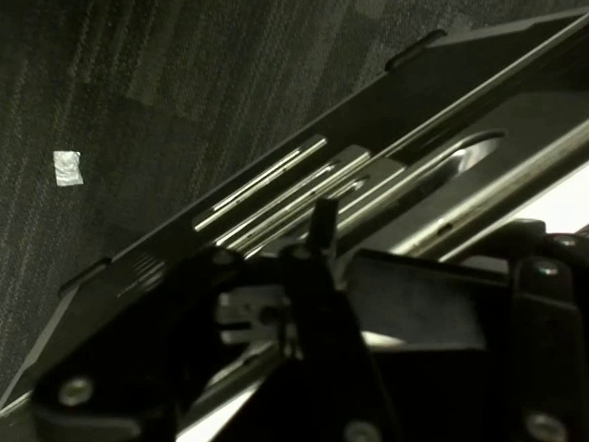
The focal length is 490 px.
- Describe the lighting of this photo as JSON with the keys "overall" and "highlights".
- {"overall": "dim", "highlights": "bright reflections on shiny edges"}
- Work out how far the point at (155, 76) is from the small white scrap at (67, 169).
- Around 10.4 in, point to point.
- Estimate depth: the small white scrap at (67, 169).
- The depth is 38.7 in.
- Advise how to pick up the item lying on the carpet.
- Pinch it gently by an edge, since it looks small, light and fairly flat.
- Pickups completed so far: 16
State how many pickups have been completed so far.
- 16 pickups
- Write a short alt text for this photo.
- A gripper's dark jaws hover over a black, slotted piece of equipment, with a small pale scrap lying on the dark carpet beside it.
